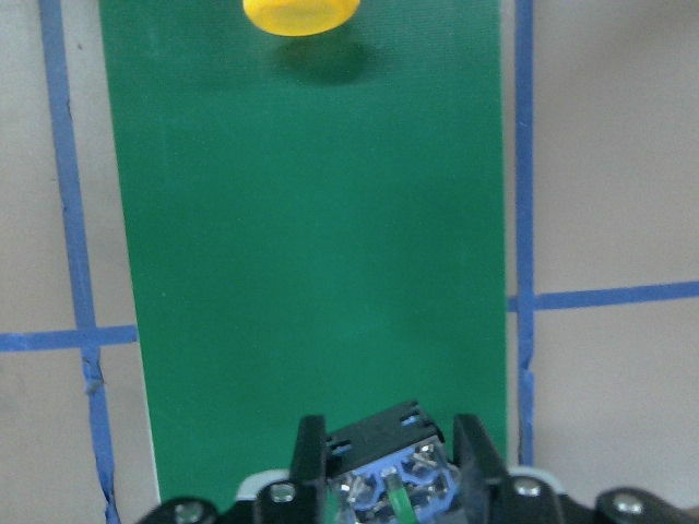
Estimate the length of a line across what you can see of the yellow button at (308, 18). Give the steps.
Real span ≈ 3.6 cm
Edges: (249, 18), (348, 18)
Span in pixels = 348 - 249 = 99 px
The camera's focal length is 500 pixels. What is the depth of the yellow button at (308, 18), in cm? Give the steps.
Depth = focal length · real span / span in pixels = 500 · 3.6 / 99 = 18.2 cm
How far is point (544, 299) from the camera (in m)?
0.29
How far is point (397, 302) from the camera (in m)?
0.21
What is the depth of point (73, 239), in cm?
26.0
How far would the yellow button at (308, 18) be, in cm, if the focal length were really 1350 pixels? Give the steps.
Depth = focal length · real span / span in pixels = 1350 · 3.6 / 99 = 49.1 cm
